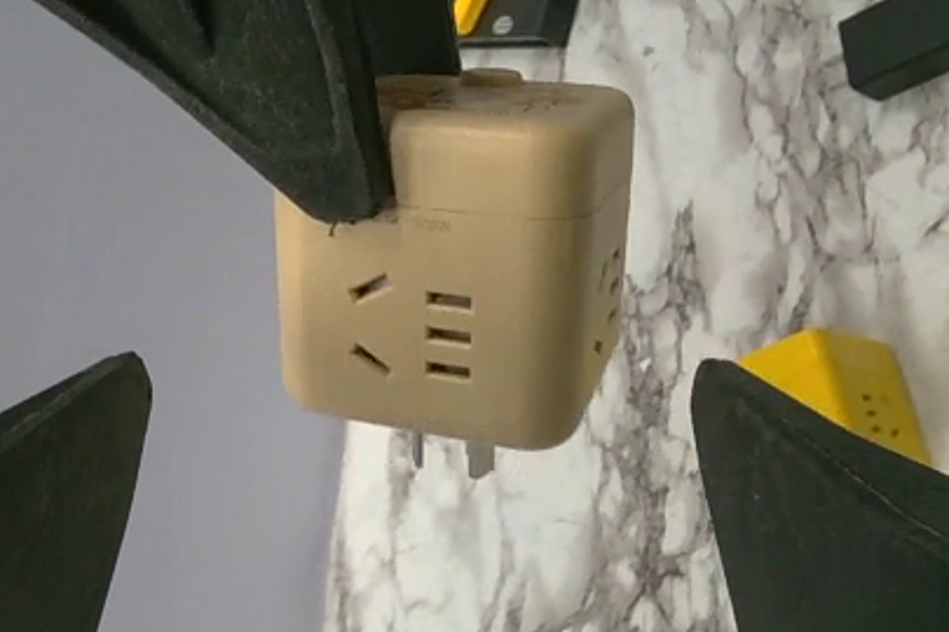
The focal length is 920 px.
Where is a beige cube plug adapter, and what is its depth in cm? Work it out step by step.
Location: (455, 314)
Edge pixels: (278, 241), (622, 269)
Span in pixels = sqrt((622 - 278)^2 + (269 - 241)^2) = 345 px
Physical span ≈ 6.1 cm
Depth = focal length * physical span / span in pixels = 920 * 6.1 / 345 = 16.3 cm
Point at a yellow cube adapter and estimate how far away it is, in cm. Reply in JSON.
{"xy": [844, 378], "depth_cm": 35.7}
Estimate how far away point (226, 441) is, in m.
0.691
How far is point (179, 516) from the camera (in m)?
0.666
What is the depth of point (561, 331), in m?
0.150
